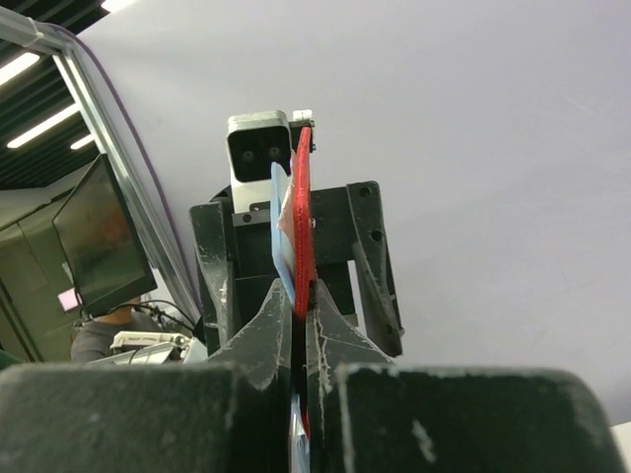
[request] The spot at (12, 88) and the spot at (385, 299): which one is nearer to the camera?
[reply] the spot at (385, 299)
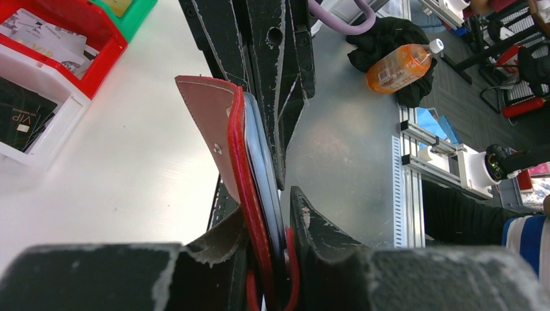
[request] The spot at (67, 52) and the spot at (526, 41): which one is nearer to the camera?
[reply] the spot at (67, 52)
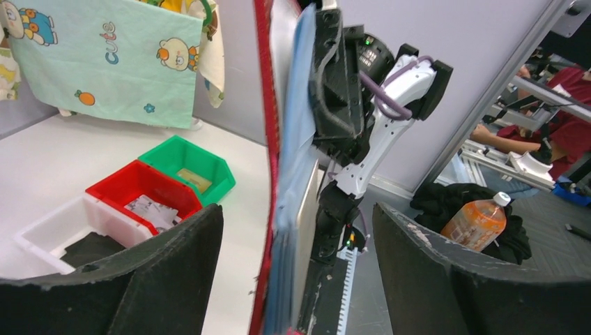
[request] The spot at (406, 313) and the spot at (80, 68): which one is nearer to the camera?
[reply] the spot at (406, 313)
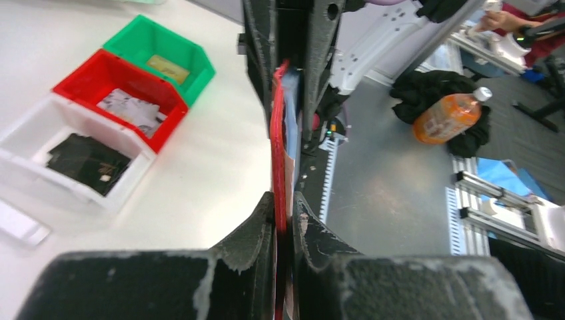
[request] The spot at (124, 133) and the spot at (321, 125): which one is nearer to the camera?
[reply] the spot at (124, 133)
